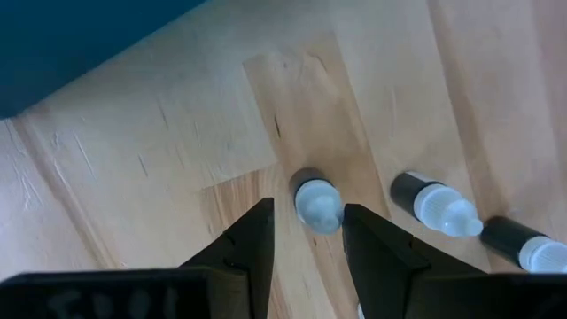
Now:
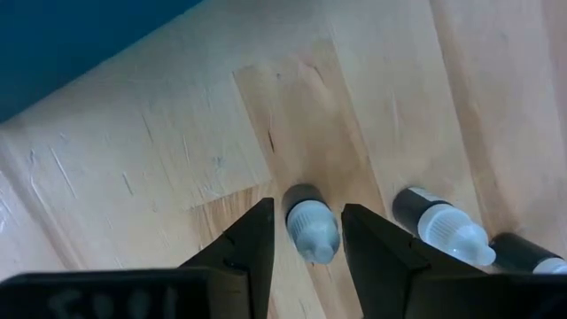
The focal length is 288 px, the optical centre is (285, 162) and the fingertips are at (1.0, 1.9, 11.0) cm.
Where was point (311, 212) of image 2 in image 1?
[317, 190]
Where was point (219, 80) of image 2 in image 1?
[228, 70]
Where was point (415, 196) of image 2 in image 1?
[411, 178]
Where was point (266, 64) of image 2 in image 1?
[274, 54]
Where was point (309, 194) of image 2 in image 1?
[315, 176]
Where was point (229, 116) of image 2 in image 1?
[239, 104]
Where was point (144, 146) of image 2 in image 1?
[159, 132]
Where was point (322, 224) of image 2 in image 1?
[328, 198]
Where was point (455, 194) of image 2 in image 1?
[450, 178]
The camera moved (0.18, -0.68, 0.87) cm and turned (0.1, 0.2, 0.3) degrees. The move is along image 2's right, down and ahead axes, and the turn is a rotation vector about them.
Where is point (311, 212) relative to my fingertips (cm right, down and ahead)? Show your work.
Same point in image 1: (317, 190)
Lens distortion: small
Without the rotation = (317, 190) rotated by (-0.1, -0.2, -0.3) degrees = (316, 190)
Shift in y = 190 - 212 = -22 px
Pixels from centre = 190 - 162 = 28 px
Depth = (focal length × move down - pixels from centre × move ahead) / shift = (288 × (-0.68) - 28 × 0.87) / (-22) = (-195.84 - 24.36) / (-22) = -220.2 / (-22) = 10.0 cm
Right of the camera = (x - centre x) × depth / focal length = (311 - 285) × 10.0 / 288 = 0.9 cm
Down from the camera = (y - centre y) × depth / focal length = (212 - 162) × 10.0 / 288 = 1.7 cm
Offset = (right, down, depth) - fingertips = (0.9, 1.7, 10.0) - (1.0, 1.9, 11.0) = (-0.1, -0.2, -1.0) cm
Between the fingers? yes
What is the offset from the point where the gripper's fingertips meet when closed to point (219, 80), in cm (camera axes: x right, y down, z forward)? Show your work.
Same point in image 1: (228, 70)
Lens distortion: small
Without the rotation = (228, 70) rotated by (-0.1, -0.2, -0.3) degrees = (227, 71)
Shift in y = 71 - 80 = -9 px, too small to triangulate
Estimated depth ≈ 11.7 cm
Right of the camera = (x - centre x) × depth / focal length = (219 - 285) × 11.7 / 288 = -2.7 cm
Down from the camera = (y - centre y) × depth / focal length = (80 - 162) × 11.7 / 288 = -3.3 cm
Offset = (right, down, depth) - fingertips = (-2.7, -3.3, 11.7) - (1.0, 1.9, 11.0) = (-3.7, -5.2, 0.7) cm
Between the fingers? no
